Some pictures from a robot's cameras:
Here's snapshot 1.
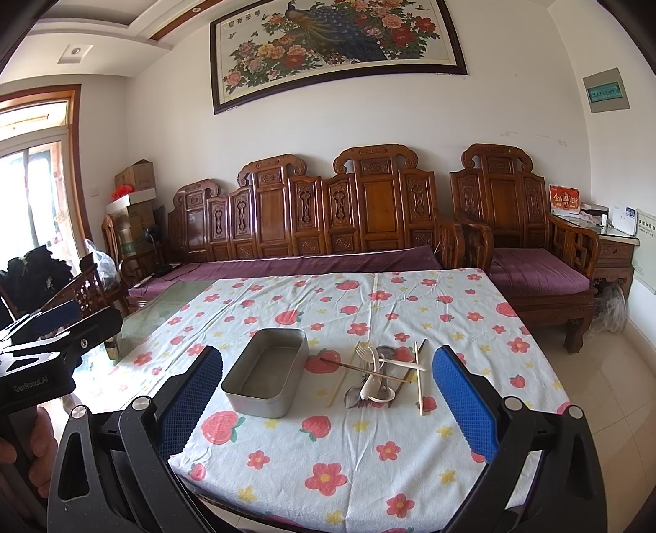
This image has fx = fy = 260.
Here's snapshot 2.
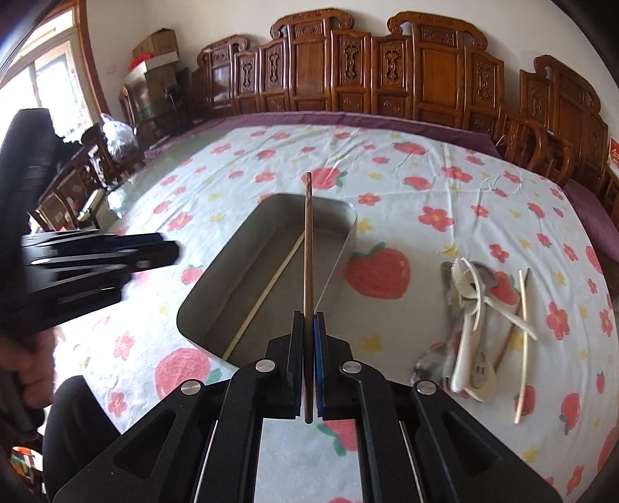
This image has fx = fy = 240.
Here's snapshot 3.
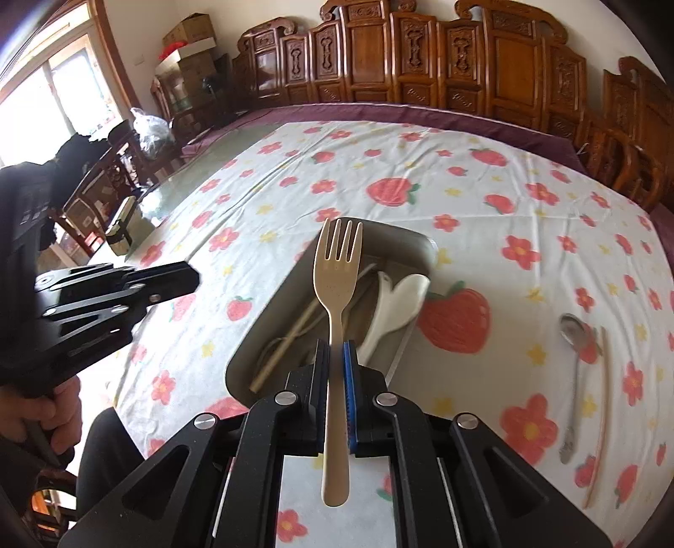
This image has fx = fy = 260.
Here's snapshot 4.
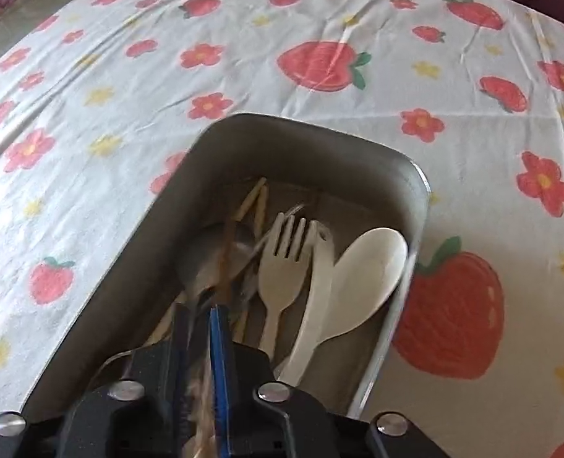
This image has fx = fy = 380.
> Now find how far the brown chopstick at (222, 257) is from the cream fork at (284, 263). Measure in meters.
0.034
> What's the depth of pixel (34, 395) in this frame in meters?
0.124
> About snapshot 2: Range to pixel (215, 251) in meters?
0.320
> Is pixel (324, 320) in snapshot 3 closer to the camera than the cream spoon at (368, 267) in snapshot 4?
No
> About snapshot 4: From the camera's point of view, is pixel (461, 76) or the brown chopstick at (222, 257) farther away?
pixel (461, 76)
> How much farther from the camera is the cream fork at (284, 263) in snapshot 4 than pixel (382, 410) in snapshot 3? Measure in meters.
0.120
